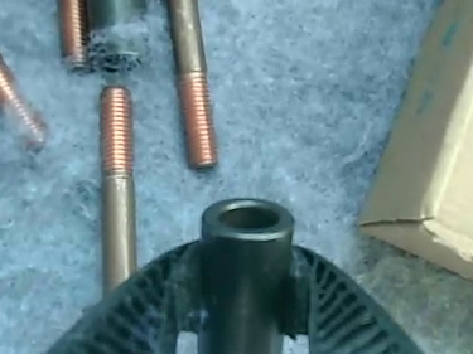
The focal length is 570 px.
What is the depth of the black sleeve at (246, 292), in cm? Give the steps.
Physical size ≈ 1.9 cm
Edges: (202, 292), (290, 292)
Size in the image = 290 − 202 = 88 px
Depth = focal length × physical size ÷ size in the image = 570 × 1.9 ÷ 88 = 12.3 cm
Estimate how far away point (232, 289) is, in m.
0.12
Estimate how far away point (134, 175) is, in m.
0.18
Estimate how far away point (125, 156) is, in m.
0.17
